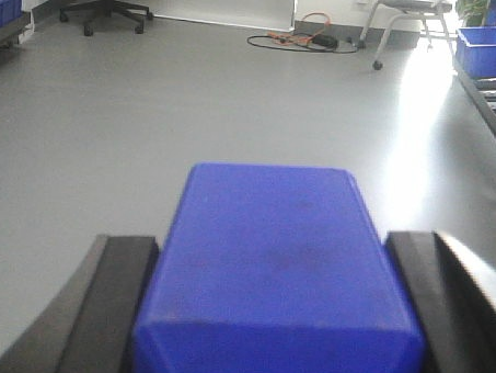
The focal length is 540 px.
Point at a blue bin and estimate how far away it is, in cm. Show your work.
Location: (277, 304)
Endpoints: (150, 283), (401, 283)
Size in the image = 401 - 150 = 251 px
Real size ≈ 4.0 cm
Depth = focal length * real size / size in the image = 540 * 4.0 / 251 = 8.6 cm
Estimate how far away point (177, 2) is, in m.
3.88
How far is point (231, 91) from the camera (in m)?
2.81
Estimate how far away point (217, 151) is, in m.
2.23
